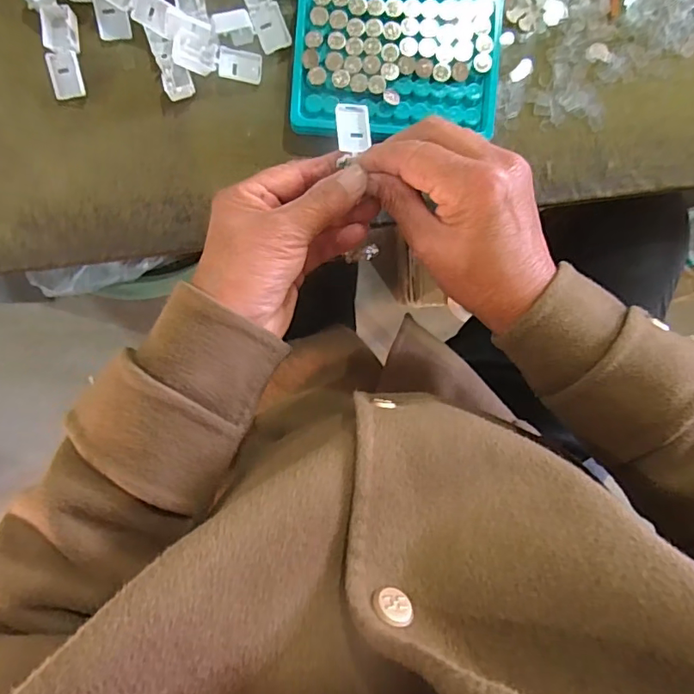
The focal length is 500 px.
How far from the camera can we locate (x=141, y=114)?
320 mm

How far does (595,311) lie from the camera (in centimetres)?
26.6

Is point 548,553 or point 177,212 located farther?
point 177,212

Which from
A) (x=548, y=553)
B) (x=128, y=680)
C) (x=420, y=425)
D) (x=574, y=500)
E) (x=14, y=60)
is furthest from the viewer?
(x=14, y=60)

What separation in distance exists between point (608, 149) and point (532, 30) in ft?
0.311

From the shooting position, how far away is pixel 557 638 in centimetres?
17.5

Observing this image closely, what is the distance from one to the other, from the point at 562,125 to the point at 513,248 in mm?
146

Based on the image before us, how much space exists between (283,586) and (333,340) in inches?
10.58

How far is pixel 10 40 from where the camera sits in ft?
1.023

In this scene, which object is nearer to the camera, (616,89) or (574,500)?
(574,500)

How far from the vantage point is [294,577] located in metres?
0.199

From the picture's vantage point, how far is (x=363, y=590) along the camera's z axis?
196 mm

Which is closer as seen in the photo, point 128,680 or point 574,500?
point 128,680

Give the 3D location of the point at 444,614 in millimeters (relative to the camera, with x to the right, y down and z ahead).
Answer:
(37, 102, 194)

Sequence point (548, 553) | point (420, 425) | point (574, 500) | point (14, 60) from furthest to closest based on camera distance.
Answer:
1. point (14, 60)
2. point (420, 425)
3. point (574, 500)
4. point (548, 553)

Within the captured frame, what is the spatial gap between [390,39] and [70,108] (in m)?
0.210

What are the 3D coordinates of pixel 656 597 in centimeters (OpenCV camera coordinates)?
(10.3, 8.3, 16.8)

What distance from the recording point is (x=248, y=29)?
31.4 centimetres

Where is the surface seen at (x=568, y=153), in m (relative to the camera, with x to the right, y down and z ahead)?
(0.153, -0.133, 0.338)

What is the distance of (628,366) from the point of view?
25.4 cm

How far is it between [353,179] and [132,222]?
0.504ft

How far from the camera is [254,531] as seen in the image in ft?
0.648

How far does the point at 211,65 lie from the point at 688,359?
0.326 m
